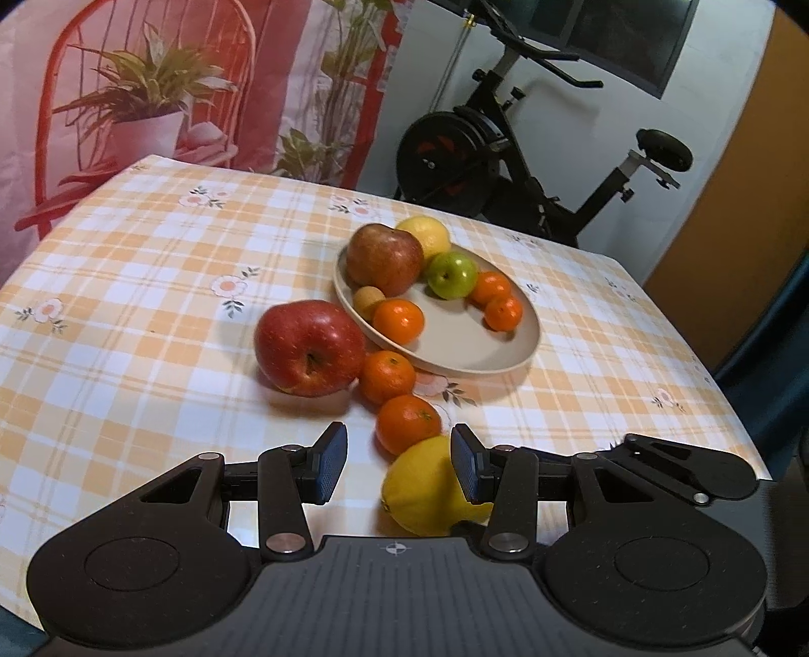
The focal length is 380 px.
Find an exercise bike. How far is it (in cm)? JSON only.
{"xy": [450, 156], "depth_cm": 132.3}
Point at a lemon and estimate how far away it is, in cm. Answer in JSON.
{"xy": [422, 496], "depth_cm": 15.9}
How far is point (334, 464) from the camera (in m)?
0.121
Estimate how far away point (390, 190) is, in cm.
169.4
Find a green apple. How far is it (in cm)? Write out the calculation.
Pixel: (450, 272)
Endpoints: (441, 297), (462, 254)
Apparent size = sqrt((462 - 441)^2 + (297 - 254)^2) = 48 px
Physical size ≈ 4.5 cm
Depth = focal length * physical size / apparent size = 380 * 4.5 / 48 = 35.6 cm
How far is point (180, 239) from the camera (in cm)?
32.1
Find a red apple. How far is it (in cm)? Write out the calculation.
Pixel: (310, 347)
Endpoints: (254, 348), (364, 348)
Apparent size = 364 - 254 = 110 px
Physical size ≈ 6.6 cm
Depth = focal length * physical size / apparent size = 380 * 6.6 / 110 = 22.8 cm
